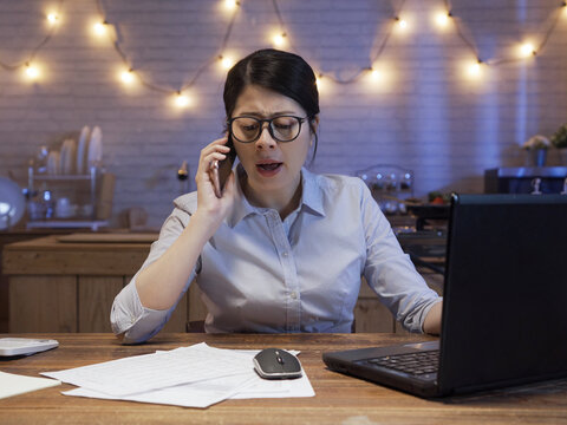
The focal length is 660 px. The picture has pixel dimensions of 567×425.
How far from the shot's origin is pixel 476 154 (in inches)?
192

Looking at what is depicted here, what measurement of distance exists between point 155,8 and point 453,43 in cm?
224

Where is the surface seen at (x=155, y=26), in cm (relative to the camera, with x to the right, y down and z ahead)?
(-96, -140, 497)

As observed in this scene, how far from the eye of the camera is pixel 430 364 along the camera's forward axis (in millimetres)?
1015

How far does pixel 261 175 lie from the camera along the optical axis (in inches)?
61.7

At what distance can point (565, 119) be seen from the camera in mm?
4849

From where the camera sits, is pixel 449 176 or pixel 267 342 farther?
pixel 449 176

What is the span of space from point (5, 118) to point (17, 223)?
2.68 ft

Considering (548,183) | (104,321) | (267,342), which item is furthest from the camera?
(548,183)

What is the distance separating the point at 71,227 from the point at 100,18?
1.62 m

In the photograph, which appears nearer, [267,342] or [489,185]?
[267,342]

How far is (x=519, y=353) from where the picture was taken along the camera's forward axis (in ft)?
2.92

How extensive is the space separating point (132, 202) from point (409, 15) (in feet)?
8.16

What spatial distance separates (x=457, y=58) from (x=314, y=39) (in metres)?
1.07

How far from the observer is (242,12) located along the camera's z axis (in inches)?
194

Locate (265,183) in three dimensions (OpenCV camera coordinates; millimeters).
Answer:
(-44, -70, 1588)

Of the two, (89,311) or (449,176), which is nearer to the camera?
(89,311)

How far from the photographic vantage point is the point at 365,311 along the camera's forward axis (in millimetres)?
2701

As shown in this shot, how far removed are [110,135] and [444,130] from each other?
2.50m

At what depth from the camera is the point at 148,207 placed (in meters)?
4.99

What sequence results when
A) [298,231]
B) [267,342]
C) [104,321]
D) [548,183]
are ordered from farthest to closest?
[548,183] → [104,321] → [298,231] → [267,342]

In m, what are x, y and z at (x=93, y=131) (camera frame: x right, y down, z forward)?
(-1.34, -0.57, 4.70)

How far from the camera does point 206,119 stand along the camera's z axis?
4.96 metres
